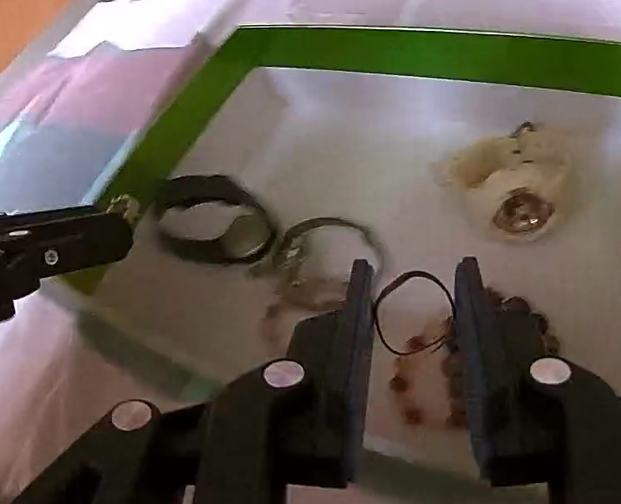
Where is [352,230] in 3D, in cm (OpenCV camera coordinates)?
(2.3, -1.2, 28.6)

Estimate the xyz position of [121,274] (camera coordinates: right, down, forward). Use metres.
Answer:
(-0.113, 0.017, 0.295)

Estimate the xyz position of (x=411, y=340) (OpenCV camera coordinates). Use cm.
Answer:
(4.6, 4.2, 23.7)

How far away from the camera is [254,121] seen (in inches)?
13.99

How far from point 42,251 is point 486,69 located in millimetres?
230

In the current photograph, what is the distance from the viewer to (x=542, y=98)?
24.6 cm

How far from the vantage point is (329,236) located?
290 millimetres

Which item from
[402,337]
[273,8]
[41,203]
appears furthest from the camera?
[273,8]

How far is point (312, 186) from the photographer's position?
1.033ft

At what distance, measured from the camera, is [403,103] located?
0.987ft

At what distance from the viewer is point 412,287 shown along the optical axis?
0.254 metres

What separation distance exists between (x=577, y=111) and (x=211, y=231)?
8.96 inches

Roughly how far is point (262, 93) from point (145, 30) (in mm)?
283

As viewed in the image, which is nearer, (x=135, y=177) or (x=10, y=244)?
(x=10, y=244)

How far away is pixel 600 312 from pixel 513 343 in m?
0.151

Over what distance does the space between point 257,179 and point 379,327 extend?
13.9 cm

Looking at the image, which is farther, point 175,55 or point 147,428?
point 175,55

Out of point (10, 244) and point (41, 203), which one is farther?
point (41, 203)

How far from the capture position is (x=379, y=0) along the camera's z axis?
417 mm

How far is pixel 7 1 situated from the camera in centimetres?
56.2

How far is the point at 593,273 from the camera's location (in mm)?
219

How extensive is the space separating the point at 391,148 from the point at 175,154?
13.4 cm

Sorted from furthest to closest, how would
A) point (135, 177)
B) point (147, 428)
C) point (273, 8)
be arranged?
1. point (273, 8)
2. point (135, 177)
3. point (147, 428)
